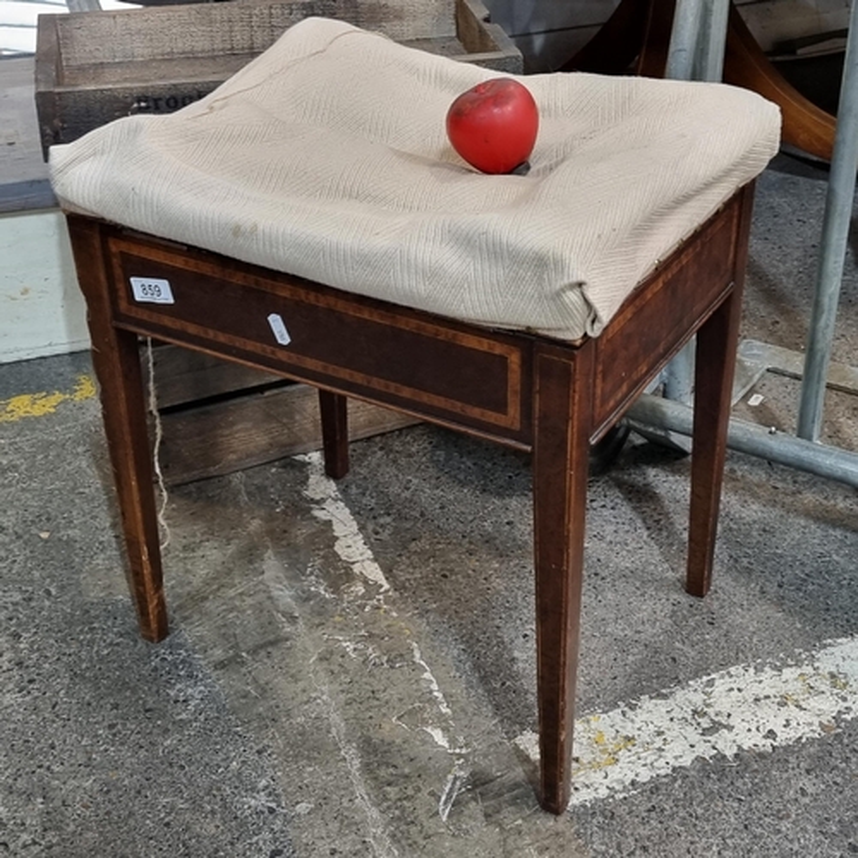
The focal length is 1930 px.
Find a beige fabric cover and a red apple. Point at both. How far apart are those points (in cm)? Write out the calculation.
Beige fabric cover: at (405, 189), depth ≈ 166.5 cm
Red apple: at (495, 126), depth ≈ 165.5 cm
Offset across the image ≈ 9.3 cm
Depth offset = 166.5 - 165.5 = 1.0 cm
Straight-line distance = sqrt(offset across the image^2 + depth offset^2) = sqrt(9.3^2 + 1.0^2) = 9.4 cm
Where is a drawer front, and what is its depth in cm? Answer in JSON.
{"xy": [321, 333], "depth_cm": 165.4}
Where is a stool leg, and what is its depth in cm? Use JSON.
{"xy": [558, 551], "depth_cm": 164.4}
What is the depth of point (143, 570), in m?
2.010
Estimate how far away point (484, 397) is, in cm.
159.2
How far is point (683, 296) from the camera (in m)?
1.724
